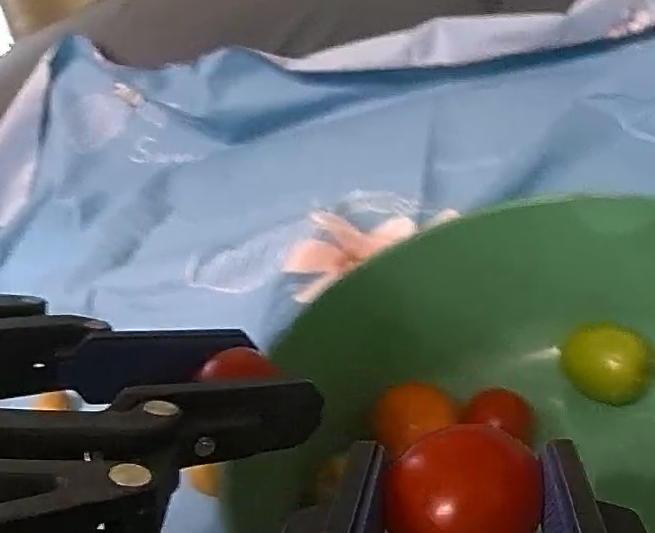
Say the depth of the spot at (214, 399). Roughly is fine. The depth is 5 inches.
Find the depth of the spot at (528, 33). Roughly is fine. 20 inches.
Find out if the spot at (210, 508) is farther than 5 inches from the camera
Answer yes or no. Yes
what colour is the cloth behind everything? light blue
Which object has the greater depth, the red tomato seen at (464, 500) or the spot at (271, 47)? The spot at (271, 47), it's more distant.
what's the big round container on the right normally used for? it's normally used for holding or serving food.
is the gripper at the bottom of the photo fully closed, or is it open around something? open around a tomato
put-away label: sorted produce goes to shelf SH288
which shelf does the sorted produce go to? shelf SH288
